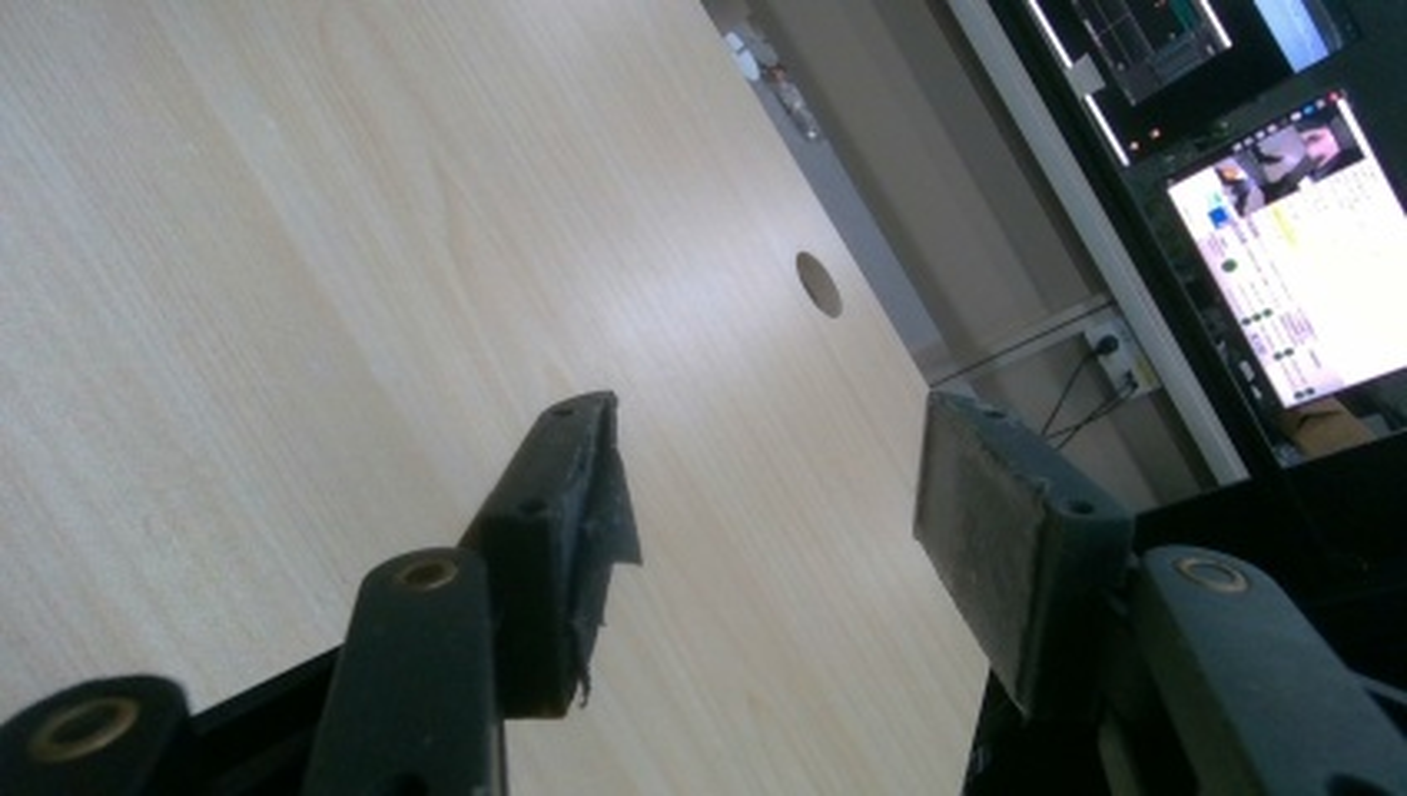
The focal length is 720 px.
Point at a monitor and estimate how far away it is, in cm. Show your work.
Position in the image: (1285, 207)
Edge pixels: (1253, 134), (1373, 375)
Apparent span = √((1373 - 1253)² + (375 - 134)²) = 269 px
Actual span ≈ 47.7 cm
Distance = focal length · actual span / apparent span = 720 · 47.7 / 269 = 127.7 cm
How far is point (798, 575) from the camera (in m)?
0.328
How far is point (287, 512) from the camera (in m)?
0.178
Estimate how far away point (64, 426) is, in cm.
15.2
